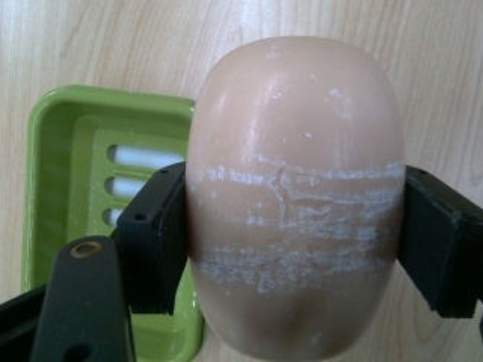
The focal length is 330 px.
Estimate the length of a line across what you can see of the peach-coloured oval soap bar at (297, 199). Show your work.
Real span ≈ 5.1 cm
Opposite edges: (187, 199), (402, 199)
Span in the image = 402 − 187 = 215 px
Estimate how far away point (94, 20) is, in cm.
17.8
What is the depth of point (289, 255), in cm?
7.2
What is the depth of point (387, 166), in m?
0.073
